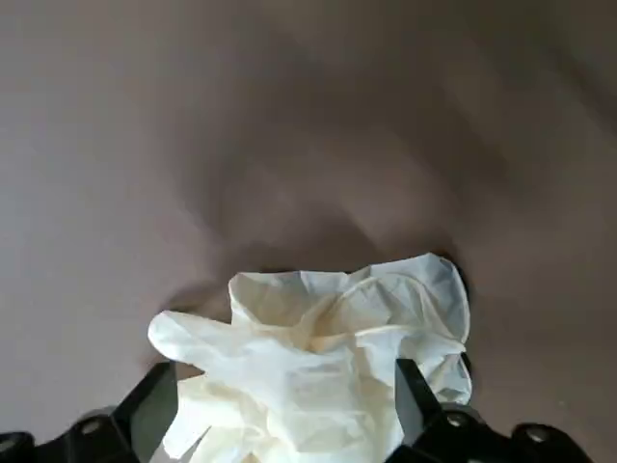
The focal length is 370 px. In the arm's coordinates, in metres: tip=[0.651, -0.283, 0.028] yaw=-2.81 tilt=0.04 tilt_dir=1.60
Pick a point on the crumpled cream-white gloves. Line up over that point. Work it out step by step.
Crumpled cream-white gloves: at (318, 367)
Spot straight below the gripper: (289, 363)
Error right in the image ≈ 0.013 m
Error up in the image ≈ 0.000 m
Image right, in the arm's axes = (cos(yaw), sin(yaw)) = (cos(-2.81), sin(-2.81)) = (-0.946, -0.326)
Image up, in the arm's axes = (-sin(yaw), cos(yaw)) = (0.326, -0.946)
Move = error right × image right + error up × image up = 0.013 × (-0.946, -0.326) + 0.000 × (0.326, -0.946) = (-0.012, -0.004) m
Goal = tip + move = (0.651, -0.283) + (-0.012, -0.004) = (0.639, -0.287) m
Length of the move = √((-0.012)² + (-0.004)²) = 0.013 m
Lined up to begin with (within 0.02 m)? 0.013 < 0.02, so yes
